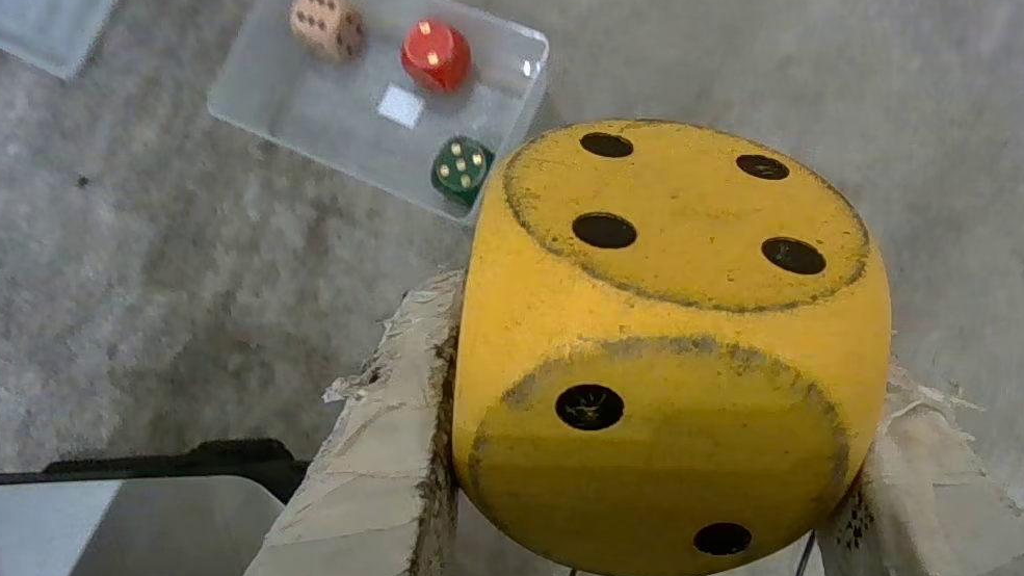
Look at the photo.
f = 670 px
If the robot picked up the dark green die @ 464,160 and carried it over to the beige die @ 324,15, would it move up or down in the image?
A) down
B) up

B)

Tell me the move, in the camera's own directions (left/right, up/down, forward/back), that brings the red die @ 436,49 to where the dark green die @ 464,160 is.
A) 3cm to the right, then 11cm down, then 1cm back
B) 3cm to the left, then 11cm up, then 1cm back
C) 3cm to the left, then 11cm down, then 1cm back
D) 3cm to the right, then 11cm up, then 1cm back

A)

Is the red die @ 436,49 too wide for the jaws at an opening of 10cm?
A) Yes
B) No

B)

